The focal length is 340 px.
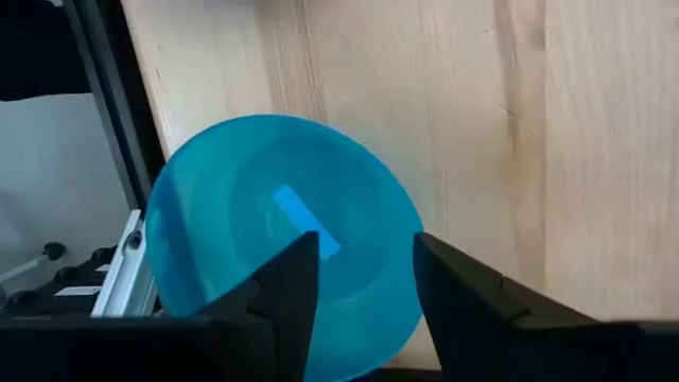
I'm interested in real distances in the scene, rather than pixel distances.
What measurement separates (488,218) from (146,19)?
19.3 cm

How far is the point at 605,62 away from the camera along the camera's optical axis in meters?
0.13

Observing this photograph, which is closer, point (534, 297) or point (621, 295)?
point (534, 297)

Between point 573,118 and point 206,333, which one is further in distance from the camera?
point 573,118

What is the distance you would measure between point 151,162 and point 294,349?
0.16 metres

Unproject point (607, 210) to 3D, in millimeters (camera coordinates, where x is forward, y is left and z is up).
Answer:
(150, -119, -9)

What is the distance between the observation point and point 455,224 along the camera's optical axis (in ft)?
0.55

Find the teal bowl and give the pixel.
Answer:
(256,213)

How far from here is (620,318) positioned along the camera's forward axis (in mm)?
163

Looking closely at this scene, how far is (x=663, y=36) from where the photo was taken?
0.420ft

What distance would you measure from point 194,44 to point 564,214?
19.3 cm

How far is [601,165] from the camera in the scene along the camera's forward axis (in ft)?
0.48

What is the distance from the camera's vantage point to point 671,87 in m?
0.13

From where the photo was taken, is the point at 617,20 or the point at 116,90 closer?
the point at 617,20

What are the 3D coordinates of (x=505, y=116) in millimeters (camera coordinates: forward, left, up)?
(147, -72, 32)

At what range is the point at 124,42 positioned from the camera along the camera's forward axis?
0.17m

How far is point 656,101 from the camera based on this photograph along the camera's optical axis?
13.4 cm

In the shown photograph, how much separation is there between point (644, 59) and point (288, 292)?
16.0cm
